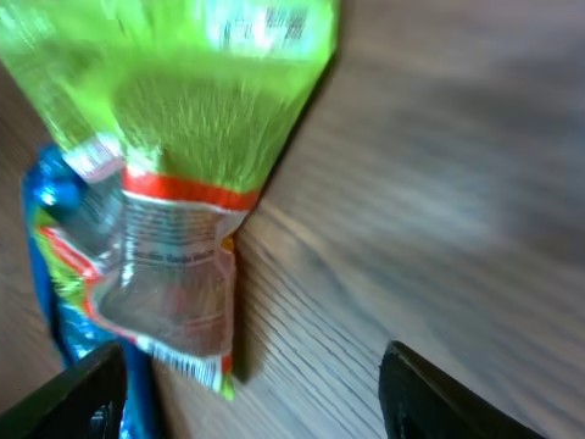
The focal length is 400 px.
1. Range to point (408, 384)? Answer in inches. Leave out the unit.
3.1
2. Which is farther out, point (88, 100) or point (61, 312)?
point (61, 312)
3. Give me the depth of point (479, 200). Answer in inches. Leave out the unit.
5.3
4. Give the depth of point (105, 268) relative to the camera. Answer in inches. Leave out the unit.
6.2
5. Is the camera closer to point (551, 203) than to point (386, 168)?
Yes
